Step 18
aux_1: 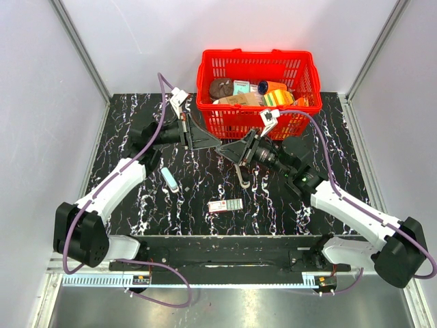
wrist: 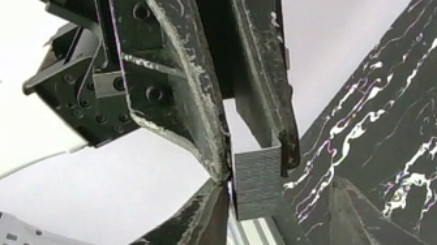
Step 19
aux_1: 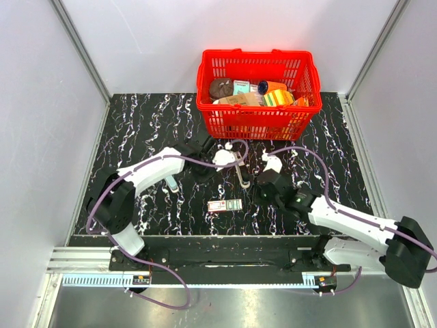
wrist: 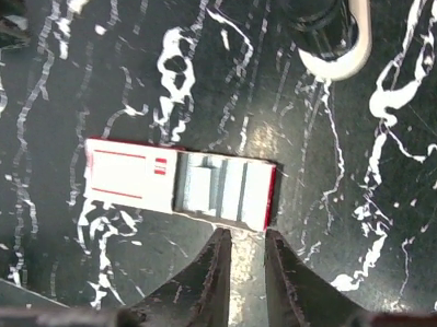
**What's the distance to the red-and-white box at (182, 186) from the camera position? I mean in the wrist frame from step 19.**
It's about 10.2 inches away.

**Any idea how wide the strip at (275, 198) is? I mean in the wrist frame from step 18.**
The strip at (275, 198): about 0.5 inches.

